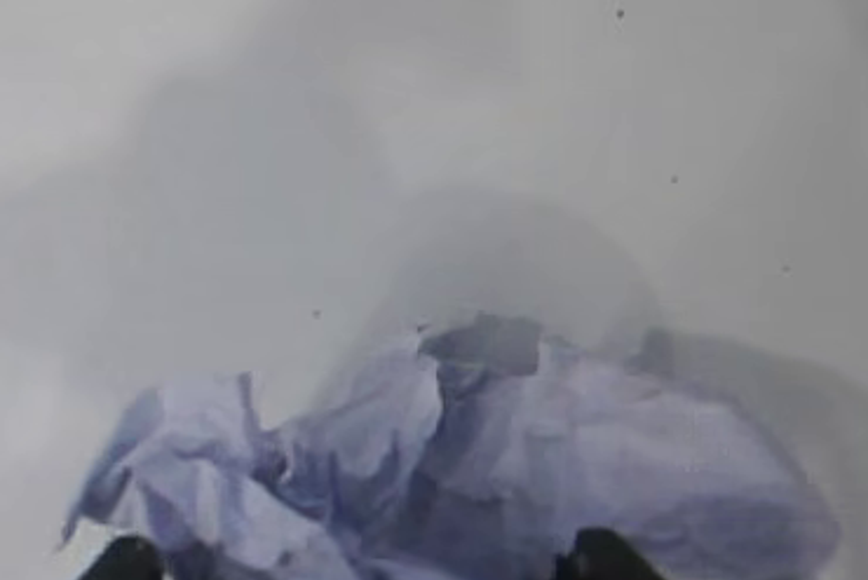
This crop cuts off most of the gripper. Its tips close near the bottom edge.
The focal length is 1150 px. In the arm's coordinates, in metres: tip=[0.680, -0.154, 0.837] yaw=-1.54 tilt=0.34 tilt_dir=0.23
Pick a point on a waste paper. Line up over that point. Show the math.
Waste paper: at (442, 571)
Spot straight below the gripper: (355, 569)
Error right in the picture ≈ 0.009 m
Error up in the picture ≈ 0.002 m
Picture right, in the arm's axes = (cos(yaw), sin(yaw)) = (cos(-1.54), sin(-1.54)) = (0.031, -1.000)
Picture up, in the arm's axes = (-sin(yaw), cos(yaw)) = (1.000, 0.031)
Move = error right × picture right + error up × picture up = 0.009 × (0.031, -1.000) + 0.002 × (1.000, 0.031) = (0.002, -0.009) m
Goal = tip + move = (0.680, -0.154) + (0.002, -0.009) = (0.682, -0.163) m
Length of the move = √(0.002² + (-0.009)²) = 0.009 m
Lined up before moving (within 0.02 m)? 0.009 < 0.02, so yes
